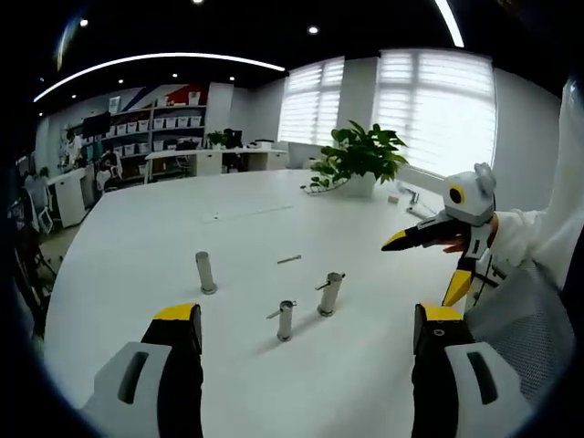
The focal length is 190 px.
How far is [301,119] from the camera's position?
11.429 ft

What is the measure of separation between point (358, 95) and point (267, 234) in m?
2.92

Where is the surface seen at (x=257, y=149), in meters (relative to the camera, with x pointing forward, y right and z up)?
(3.254, -0.849, 1.330)

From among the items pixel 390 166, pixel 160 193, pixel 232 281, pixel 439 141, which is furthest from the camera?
pixel 439 141

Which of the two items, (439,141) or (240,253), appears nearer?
(240,253)

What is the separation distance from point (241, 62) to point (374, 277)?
17.129 ft

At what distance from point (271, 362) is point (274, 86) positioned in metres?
5.22

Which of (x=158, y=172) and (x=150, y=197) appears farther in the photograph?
(x=158, y=172)

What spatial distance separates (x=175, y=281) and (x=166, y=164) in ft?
15.51

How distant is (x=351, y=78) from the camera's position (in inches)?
93.94

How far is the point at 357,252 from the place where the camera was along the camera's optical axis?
1.394 ft

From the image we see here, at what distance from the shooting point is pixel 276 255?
37.4 centimetres

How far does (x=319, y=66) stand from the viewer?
284.6 centimetres

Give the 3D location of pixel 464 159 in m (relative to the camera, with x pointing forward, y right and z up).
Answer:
(1.578, 1.868, 0.738)

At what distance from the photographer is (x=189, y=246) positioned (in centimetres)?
34.9

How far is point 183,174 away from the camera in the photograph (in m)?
3.41

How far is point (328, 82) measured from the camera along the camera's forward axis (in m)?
2.81
